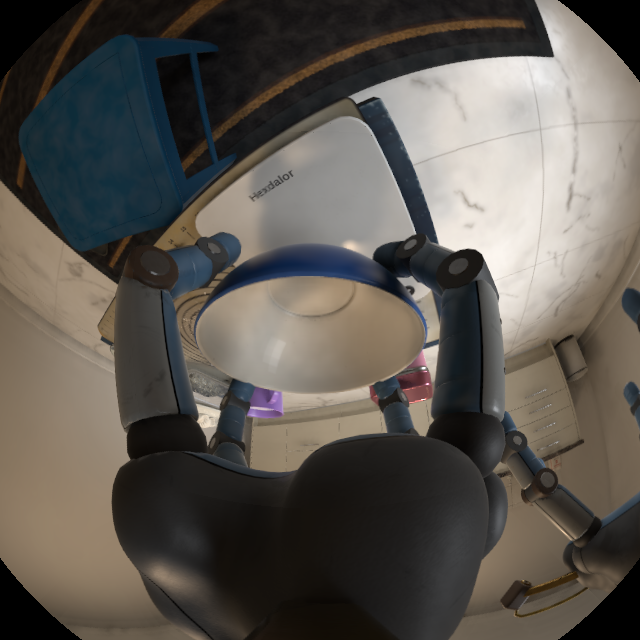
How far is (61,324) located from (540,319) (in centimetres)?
339.0

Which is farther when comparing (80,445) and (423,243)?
(80,445)

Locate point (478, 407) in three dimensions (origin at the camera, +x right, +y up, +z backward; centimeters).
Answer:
(3.9, -2.2, -4.7)

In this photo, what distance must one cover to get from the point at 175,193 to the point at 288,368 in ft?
0.977

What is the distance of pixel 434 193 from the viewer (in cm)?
56.6

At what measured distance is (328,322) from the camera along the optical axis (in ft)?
0.707

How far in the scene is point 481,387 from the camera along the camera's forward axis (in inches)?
1.95

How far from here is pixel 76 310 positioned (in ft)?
3.073

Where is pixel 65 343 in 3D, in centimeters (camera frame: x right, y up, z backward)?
(-202.7, -18.7, -113.3)

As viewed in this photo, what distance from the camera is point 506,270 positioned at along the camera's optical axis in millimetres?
792

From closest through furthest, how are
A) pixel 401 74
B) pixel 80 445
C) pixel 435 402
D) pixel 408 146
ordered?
pixel 435 402 < pixel 401 74 < pixel 408 146 < pixel 80 445

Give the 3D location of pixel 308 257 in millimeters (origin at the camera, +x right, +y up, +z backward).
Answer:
(-5, 27, -101)

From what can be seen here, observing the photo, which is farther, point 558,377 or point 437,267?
point 558,377

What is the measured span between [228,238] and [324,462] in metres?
0.128

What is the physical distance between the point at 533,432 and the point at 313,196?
6.523 ft

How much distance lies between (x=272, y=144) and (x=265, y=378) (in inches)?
7.67

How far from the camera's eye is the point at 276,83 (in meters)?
0.334

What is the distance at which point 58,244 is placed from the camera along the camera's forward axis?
1.843ft

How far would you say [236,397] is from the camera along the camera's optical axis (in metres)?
0.181

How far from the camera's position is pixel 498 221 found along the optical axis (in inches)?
24.07

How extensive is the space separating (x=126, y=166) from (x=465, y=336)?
0.424m

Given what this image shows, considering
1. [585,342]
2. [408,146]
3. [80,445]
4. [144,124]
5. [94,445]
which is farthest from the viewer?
[585,342]

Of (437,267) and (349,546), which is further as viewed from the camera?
(437,267)
